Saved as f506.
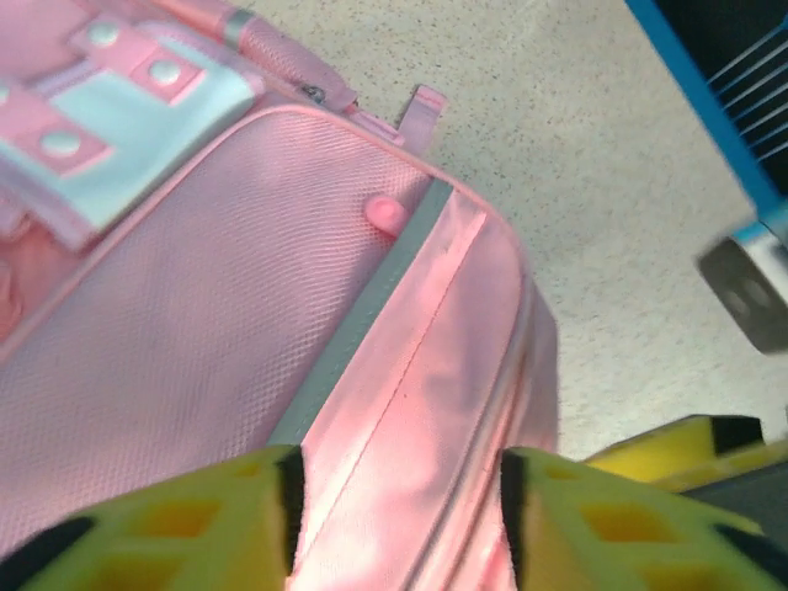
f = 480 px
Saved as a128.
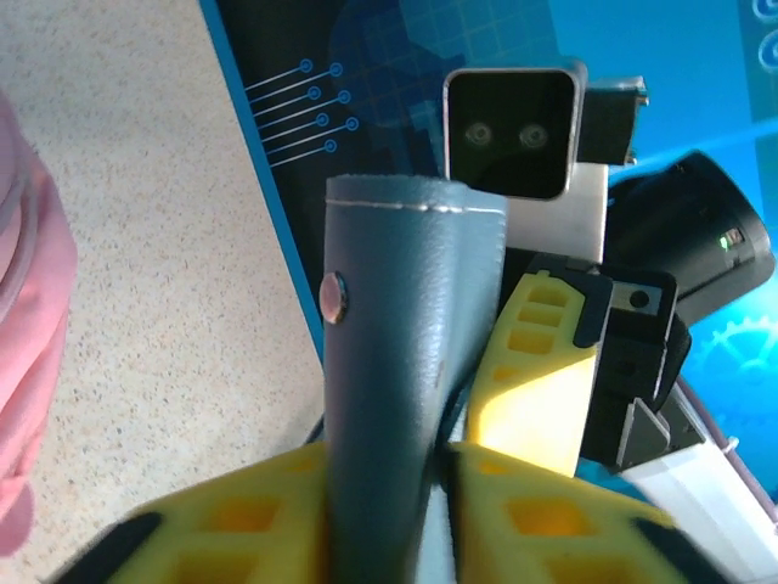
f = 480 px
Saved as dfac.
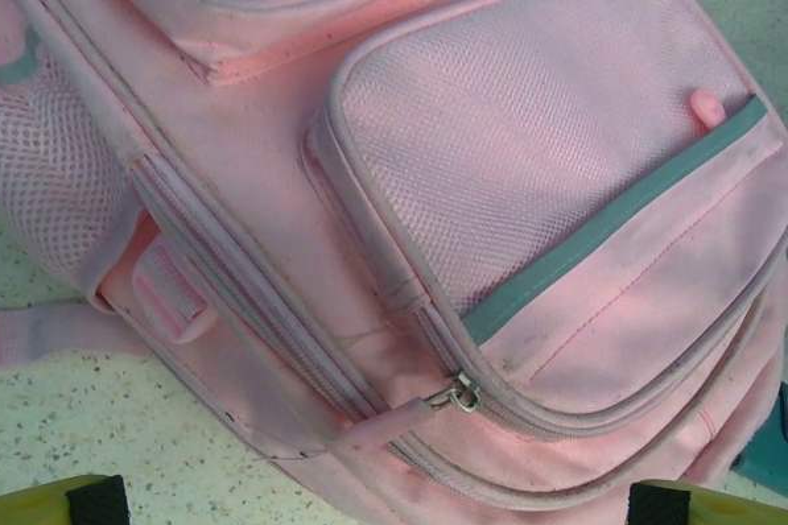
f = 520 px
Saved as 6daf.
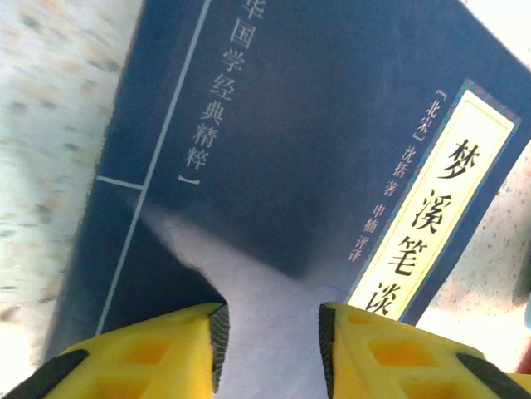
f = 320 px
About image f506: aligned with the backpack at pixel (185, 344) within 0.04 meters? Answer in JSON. {"result": false}
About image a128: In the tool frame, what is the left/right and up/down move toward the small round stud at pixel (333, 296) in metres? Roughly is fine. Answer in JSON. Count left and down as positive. {"left_m": 0.01, "down_m": -0.04}
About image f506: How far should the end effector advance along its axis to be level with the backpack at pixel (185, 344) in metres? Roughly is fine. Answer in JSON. {"result_m": 0.08}
